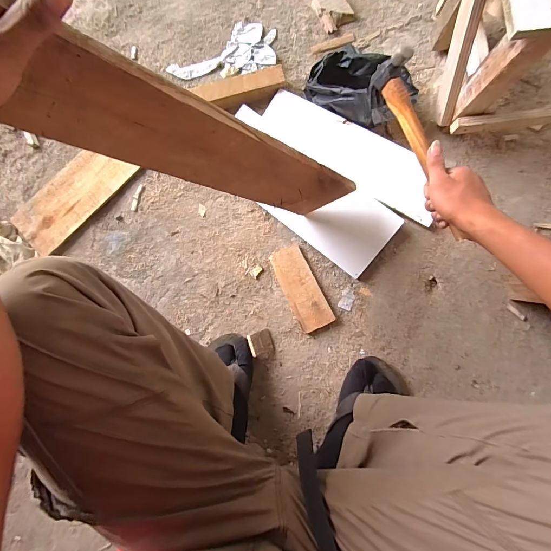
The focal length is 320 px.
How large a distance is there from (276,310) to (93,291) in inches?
16.01

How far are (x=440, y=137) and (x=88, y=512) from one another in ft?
2.620

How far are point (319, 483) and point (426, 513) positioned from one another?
0.137m

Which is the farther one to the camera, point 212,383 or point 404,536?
point 212,383

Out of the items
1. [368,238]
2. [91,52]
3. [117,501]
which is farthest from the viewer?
[368,238]

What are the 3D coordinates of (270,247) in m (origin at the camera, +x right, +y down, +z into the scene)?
(-0.013, -0.063, 0.663)

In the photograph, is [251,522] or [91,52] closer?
[91,52]

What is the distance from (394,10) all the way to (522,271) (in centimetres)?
67.7

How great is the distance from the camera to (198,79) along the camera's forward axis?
69.2 centimetres

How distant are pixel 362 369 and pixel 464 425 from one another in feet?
0.802

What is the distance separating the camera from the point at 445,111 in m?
0.596

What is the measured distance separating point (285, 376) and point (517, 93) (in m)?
0.738

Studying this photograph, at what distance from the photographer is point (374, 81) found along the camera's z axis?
0.487 m

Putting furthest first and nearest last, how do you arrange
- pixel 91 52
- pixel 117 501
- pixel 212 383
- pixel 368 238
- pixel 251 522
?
pixel 368 238, pixel 212 383, pixel 251 522, pixel 117 501, pixel 91 52

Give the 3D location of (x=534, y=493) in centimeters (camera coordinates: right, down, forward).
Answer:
(19.8, 16.6, 27.5)

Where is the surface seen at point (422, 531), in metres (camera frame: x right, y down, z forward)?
(0.134, 0.234, 0.326)

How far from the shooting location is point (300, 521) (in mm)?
393

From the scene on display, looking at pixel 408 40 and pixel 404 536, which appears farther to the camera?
pixel 408 40

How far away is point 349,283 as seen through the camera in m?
0.660

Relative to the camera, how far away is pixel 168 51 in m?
0.700

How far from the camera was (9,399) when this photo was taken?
0.740 feet

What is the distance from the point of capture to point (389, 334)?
2.101 feet

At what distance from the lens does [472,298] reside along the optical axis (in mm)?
642
